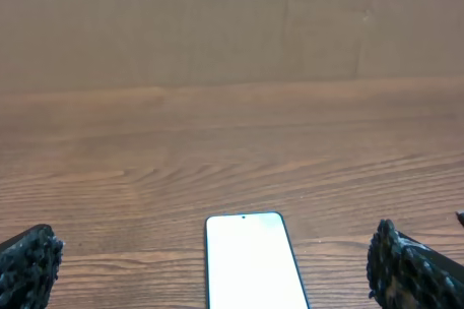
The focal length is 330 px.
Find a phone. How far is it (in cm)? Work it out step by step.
Pixel: (253, 272)
Edges: (207, 262), (295, 260)
Apparent size = sqrt((295 - 207)**2 + (262 - 260)**2) = 88 px
Actual size ~ 7.5 cm
Distance = focal length * actual size / apparent size = 330 * 7.5 / 88 = 28.1 cm
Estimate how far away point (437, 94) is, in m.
0.577
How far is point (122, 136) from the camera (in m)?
0.472
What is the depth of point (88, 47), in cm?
58.7
